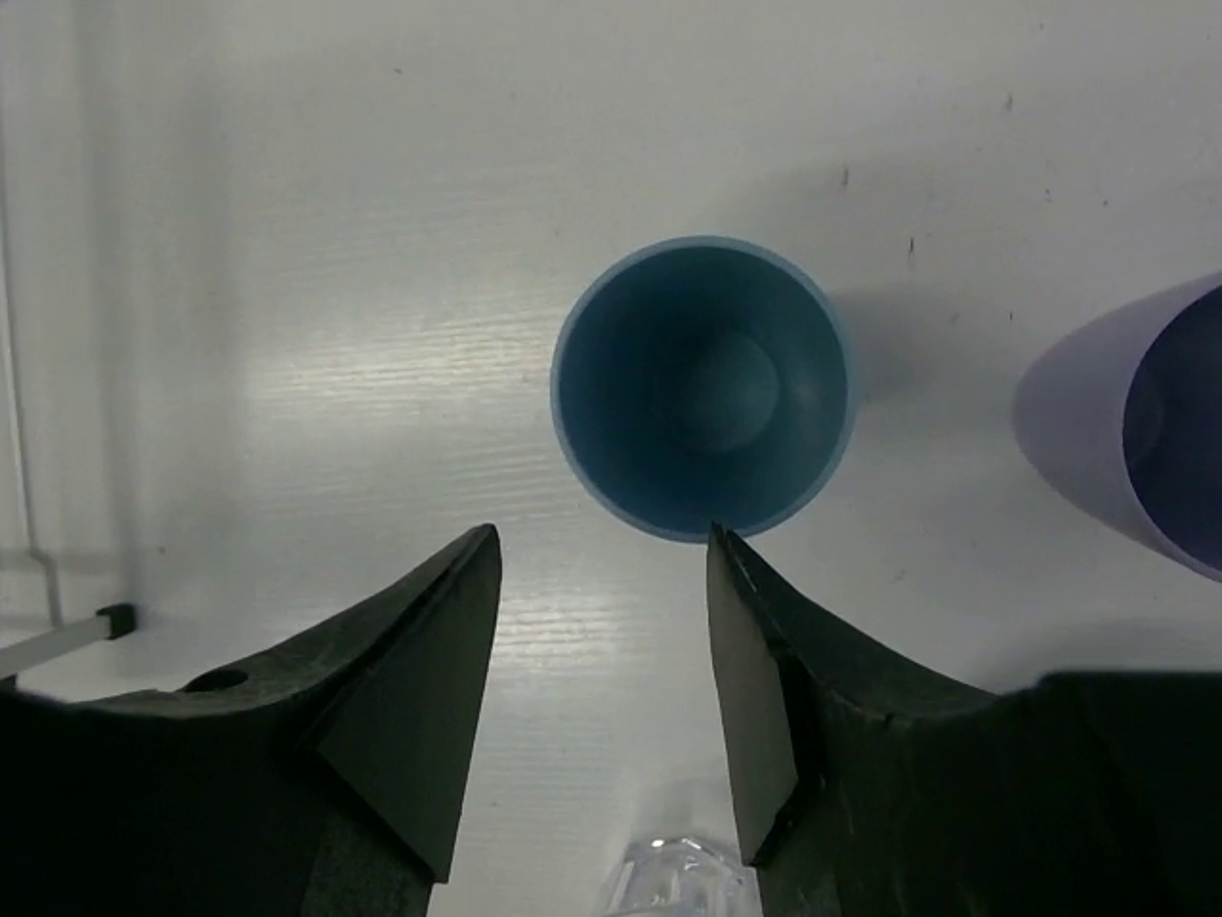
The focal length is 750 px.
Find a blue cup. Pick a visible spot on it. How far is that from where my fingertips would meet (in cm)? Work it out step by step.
Where the fingertips would meet: pixel (599, 547), depth ≈ 14.9 cm
Blue cup: pixel (707, 383), depth ≈ 29.3 cm
Ahead = object depth − fingertip depth = 29.3 − 14.9 = 14.4 cm
Right of the fingertips ≈ 3.7 cm
Down from the fingertips ≈ -4.6 cm
Distance = √(ahead² + right² + down²) = √(14.4² + 3.7² + (-4.6)²) = 15.6 cm
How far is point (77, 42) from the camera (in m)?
0.321
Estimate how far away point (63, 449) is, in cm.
34.0
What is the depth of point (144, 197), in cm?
32.3
